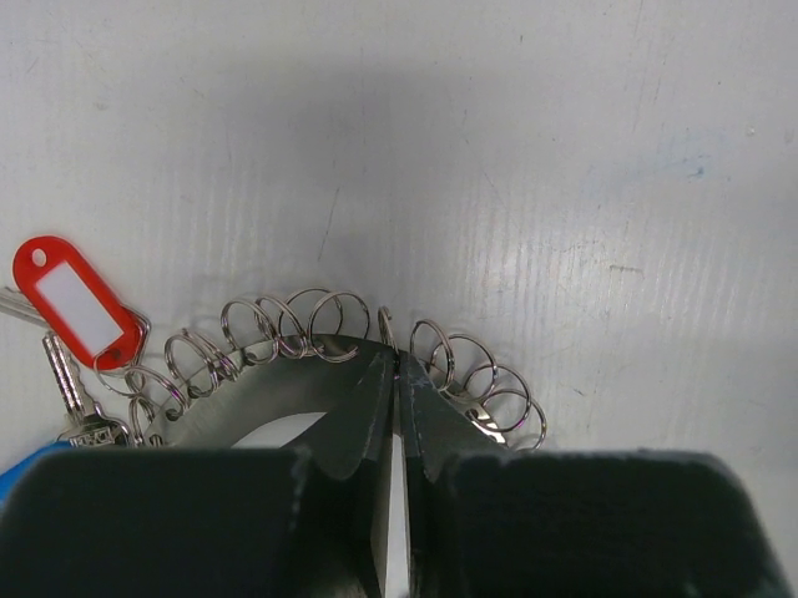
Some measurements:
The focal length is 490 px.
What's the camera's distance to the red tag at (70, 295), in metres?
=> around 0.153 metres
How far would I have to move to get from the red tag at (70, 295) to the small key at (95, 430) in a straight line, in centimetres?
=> around 4.5 centimetres
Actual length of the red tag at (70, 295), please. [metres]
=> around 0.048 metres
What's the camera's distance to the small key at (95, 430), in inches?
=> around 6.3 inches
